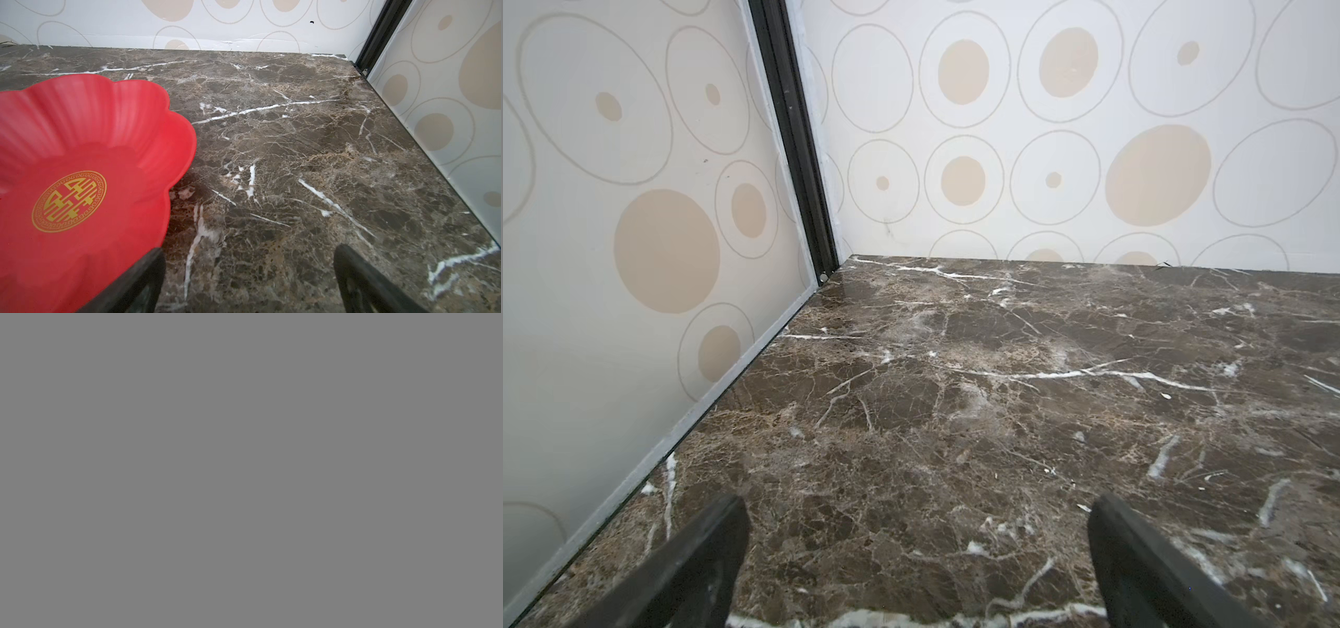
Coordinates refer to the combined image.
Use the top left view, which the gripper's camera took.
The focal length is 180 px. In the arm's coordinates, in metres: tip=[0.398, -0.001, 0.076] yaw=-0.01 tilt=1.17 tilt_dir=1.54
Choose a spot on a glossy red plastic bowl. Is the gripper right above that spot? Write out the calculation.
Glossy red plastic bowl: pixel (108, 129)
Spot straight below the gripper: (246, 276)
Gap right in the picture ≈ -0.170 m
Gap up in the picture ≈ 0.136 m
Picture right, in the arm's axes = (cos(yaw), sin(yaw)) = (cos(-0.01), sin(-0.01)) = (1.000, -0.010)
Picture up, in the arm's axes = (-sin(yaw), cos(yaw)) = (0.010, 1.000)
Move = gap right * picture right + gap up * picture up = -0.170 * (1.000, -0.010) + 0.136 * (0.010, 1.000) = (-0.169, 0.138) m
Goal = tip + move = (0.398, -0.001) + (-0.169, 0.138) = (0.229, 0.137) m
Distance to move = sqrt((-0.169)^2 + 0.138^2) = 0.218 m
Lined up (within 0.02 m)? 0.218 >= 0.02, so no
